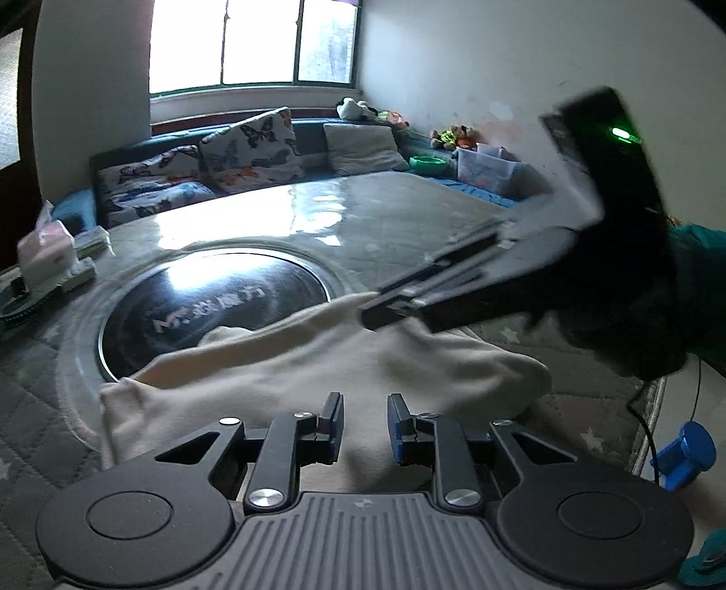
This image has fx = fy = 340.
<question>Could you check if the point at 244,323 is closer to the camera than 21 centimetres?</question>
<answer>Nope.</answer>
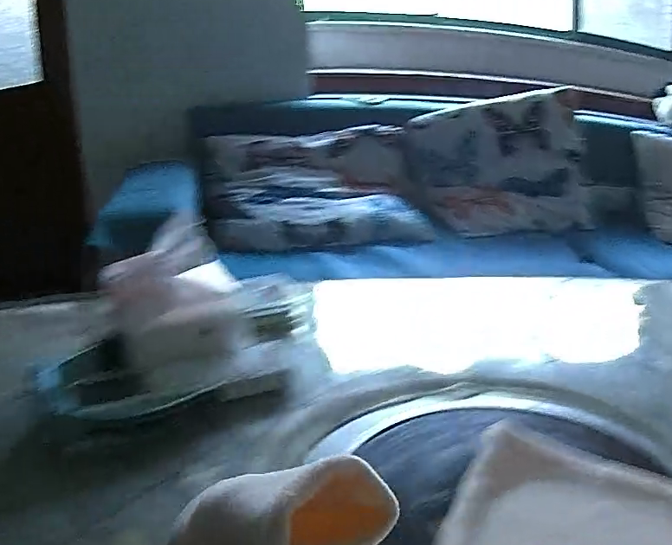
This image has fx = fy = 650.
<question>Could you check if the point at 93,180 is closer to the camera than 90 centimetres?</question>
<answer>Nope.</answer>
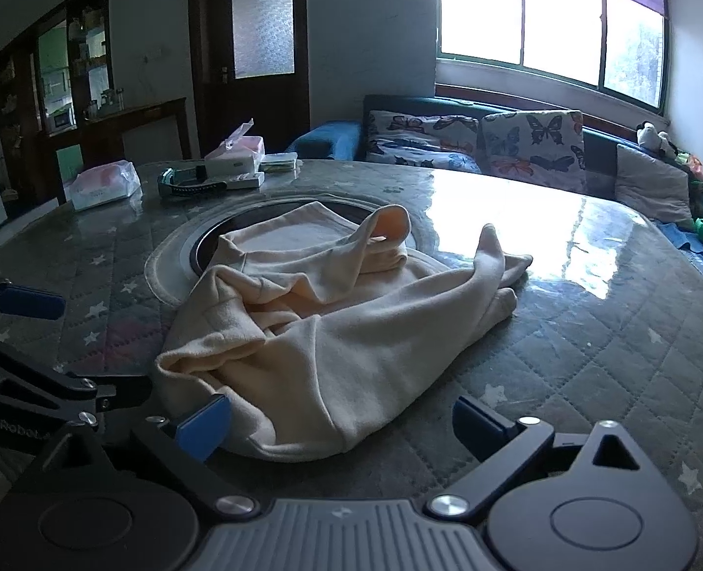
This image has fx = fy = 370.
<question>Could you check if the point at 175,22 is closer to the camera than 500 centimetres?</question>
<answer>Yep.</answer>
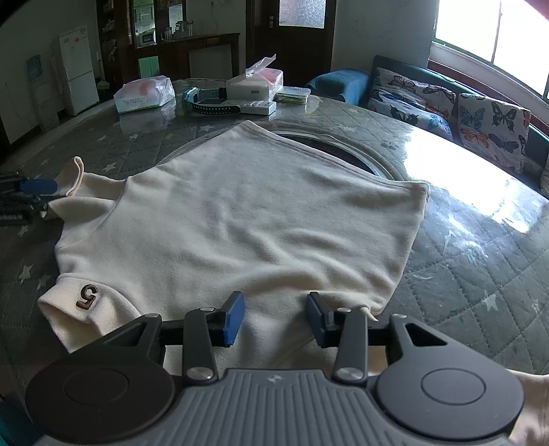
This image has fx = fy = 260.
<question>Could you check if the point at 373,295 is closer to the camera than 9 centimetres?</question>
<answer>Nope.</answer>
